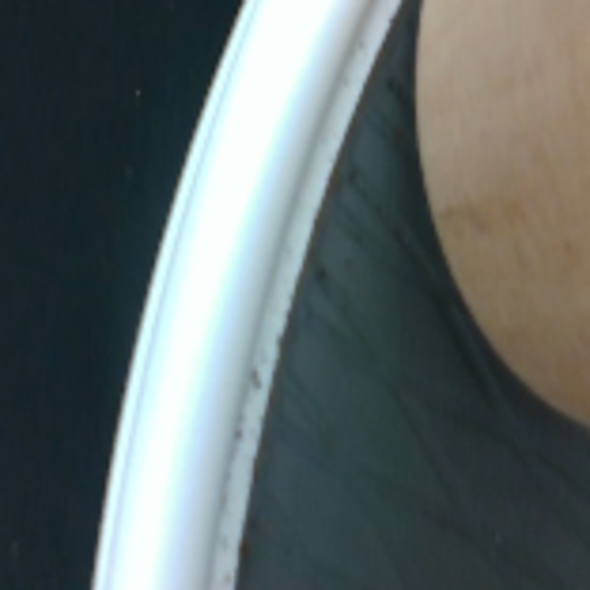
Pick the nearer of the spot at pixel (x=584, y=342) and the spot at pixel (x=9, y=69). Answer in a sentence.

Comparing how far the spot at pixel (x=584, y=342) and the spot at pixel (x=9, y=69) are from the camera, the nearer is the spot at pixel (x=584, y=342).

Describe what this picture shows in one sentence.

A close-up of a shiny white curved rim or band crossing a dark background, with part of a rounded tan object at the right edge.

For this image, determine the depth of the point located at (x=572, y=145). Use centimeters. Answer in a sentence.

From where the picture was taken, the point located at (x=572, y=145) is about 7.7 cm away.

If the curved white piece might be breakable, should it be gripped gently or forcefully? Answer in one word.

Gently

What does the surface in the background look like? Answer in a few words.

Dark and smooth-looking, with faint marks

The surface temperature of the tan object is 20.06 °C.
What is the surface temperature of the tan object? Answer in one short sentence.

The tan object's surface temperature is 20.06 °C.

